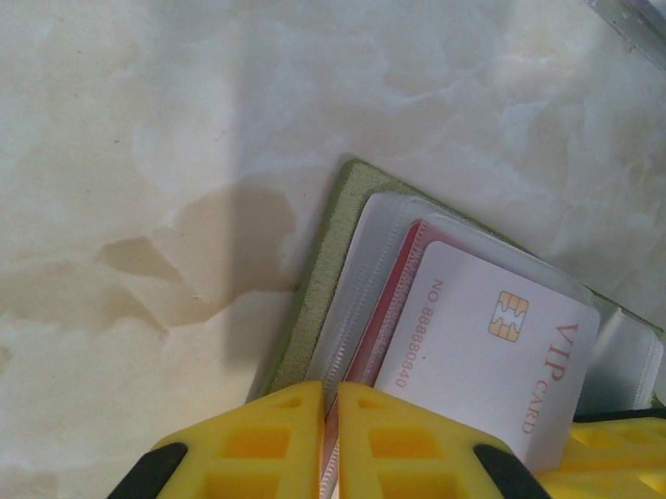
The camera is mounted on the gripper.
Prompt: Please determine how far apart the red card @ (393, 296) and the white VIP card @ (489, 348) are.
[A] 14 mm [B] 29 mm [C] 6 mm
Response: B

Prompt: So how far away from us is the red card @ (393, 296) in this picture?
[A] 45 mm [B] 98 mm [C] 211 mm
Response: B

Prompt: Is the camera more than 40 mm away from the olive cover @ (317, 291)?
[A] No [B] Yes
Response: B

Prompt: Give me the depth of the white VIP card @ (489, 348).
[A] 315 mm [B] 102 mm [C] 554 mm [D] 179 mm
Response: B

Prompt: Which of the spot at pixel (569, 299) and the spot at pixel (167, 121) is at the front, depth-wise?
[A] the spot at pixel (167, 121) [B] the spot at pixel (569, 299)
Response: A

